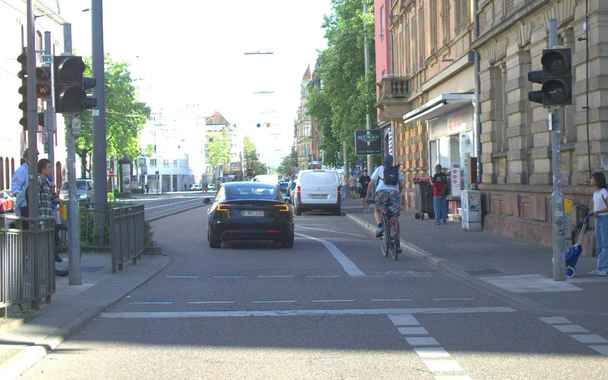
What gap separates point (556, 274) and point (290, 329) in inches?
275

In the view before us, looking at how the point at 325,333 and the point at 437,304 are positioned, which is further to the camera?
the point at 437,304

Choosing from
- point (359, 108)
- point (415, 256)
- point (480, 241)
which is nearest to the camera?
point (415, 256)

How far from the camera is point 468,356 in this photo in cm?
969

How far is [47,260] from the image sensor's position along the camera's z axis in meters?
13.1

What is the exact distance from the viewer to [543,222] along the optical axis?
24775 millimetres

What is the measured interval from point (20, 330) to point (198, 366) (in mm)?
2413

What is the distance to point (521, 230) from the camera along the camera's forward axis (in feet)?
87.9

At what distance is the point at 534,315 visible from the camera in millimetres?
12389

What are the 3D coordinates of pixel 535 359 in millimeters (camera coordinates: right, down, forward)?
(1813, 1321, 9573)

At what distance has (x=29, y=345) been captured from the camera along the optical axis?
996 cm

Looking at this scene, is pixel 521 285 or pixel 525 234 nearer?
pixel 521 285

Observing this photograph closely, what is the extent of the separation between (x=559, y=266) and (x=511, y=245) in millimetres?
4824

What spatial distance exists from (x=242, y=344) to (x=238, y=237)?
15.4 m

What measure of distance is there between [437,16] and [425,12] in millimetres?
3060

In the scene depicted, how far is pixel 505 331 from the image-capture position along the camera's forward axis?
36.3 feet

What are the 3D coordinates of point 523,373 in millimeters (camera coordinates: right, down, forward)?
(1596, 1322, 8875)

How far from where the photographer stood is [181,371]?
30.0ft

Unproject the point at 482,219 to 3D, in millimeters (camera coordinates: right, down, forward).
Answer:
(4440, 723, 30416)

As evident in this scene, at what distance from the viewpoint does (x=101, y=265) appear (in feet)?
63.2

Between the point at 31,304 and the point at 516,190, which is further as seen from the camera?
the point at 516,190

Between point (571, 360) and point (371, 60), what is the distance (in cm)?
6181

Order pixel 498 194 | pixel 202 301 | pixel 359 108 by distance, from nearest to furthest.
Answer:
pixel 202 301
pixel 498 194
pixel 359 108
